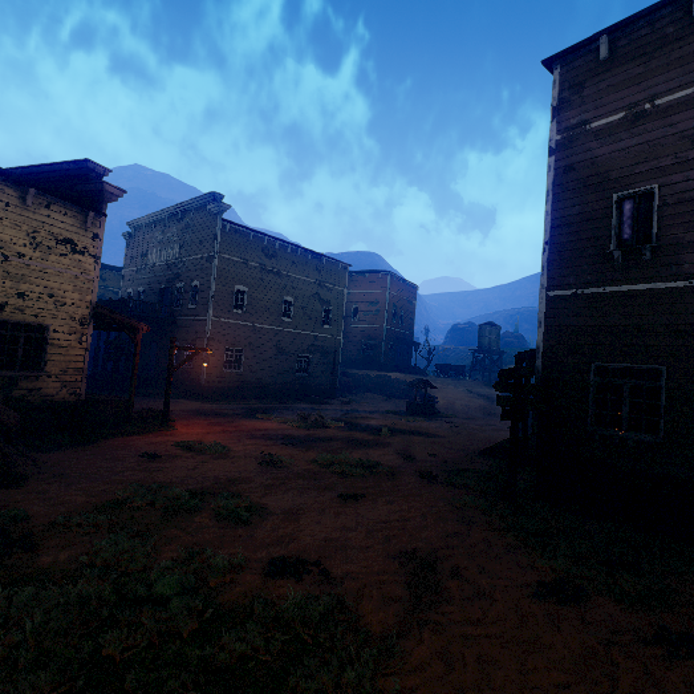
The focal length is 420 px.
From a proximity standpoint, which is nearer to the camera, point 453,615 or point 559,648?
point 559,648

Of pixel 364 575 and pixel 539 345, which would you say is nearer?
pixel 364 575

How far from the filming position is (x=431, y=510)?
339 inches

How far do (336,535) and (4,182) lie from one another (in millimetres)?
12572

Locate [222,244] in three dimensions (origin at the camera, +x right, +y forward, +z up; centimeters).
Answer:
(-770, 2669, 638)

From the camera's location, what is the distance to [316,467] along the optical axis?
11892 millimetres

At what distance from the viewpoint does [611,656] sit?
4.41 m

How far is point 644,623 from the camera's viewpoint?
197 inches

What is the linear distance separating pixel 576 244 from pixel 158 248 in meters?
29.6

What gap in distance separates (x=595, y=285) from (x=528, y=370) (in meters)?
2.44

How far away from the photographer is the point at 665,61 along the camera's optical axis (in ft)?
28.7

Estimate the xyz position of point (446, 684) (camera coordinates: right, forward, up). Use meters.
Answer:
(0.93, 3.92, -3.10)

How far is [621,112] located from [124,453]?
1503 centimetres

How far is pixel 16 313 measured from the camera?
12229mm

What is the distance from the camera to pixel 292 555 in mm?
6500

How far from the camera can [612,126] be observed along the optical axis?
9492 millimetres

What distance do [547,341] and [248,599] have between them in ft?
28.0

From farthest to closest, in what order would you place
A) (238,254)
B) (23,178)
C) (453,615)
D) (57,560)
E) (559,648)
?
(238,254), (23,178), (57,560), (453,615), (559,648)

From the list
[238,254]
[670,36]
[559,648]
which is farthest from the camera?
[238,254]

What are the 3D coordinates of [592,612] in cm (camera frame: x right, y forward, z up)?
(305, 518, -328)

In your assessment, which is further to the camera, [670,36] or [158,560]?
[670,36]

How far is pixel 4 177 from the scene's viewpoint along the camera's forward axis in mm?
11496

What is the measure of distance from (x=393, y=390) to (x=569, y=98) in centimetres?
2959
